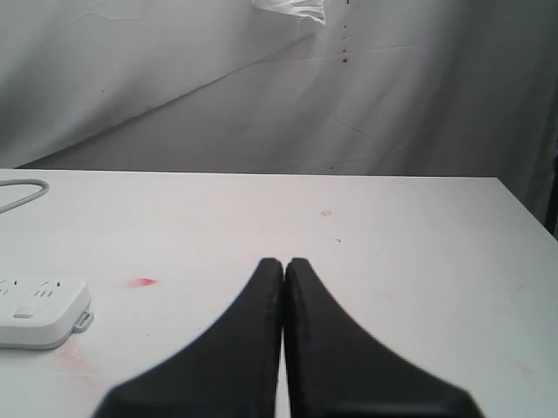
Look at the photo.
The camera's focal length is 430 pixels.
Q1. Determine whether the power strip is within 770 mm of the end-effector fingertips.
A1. yep

